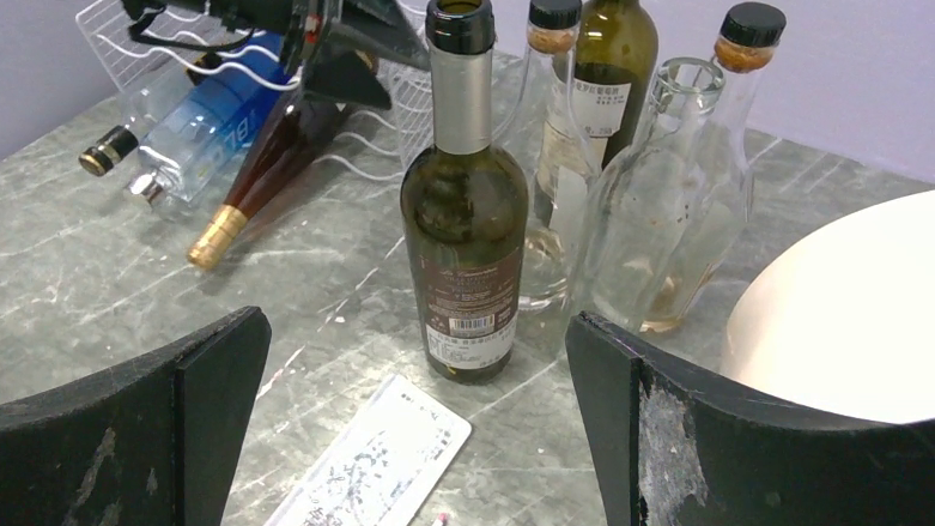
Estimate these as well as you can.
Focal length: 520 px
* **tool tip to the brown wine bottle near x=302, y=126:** 449 mm
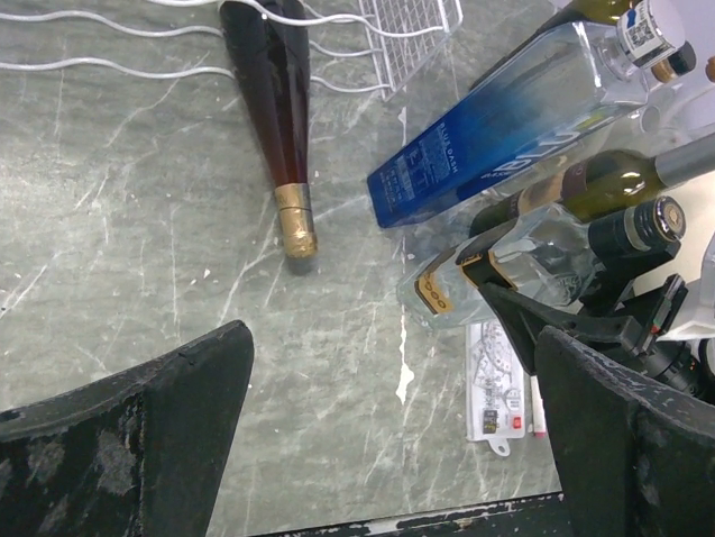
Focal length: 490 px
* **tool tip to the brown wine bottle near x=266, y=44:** 351 mm
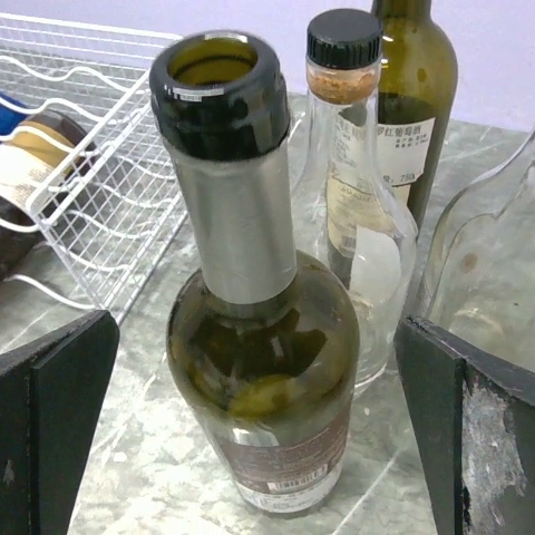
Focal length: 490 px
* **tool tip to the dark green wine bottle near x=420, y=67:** 182 mm
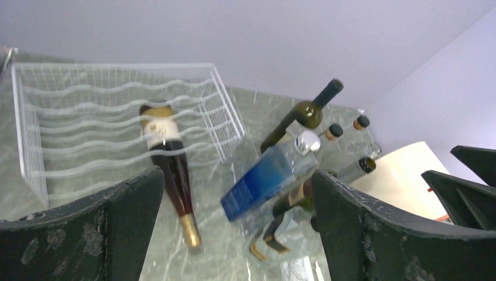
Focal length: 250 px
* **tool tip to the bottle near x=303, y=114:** 447 mm
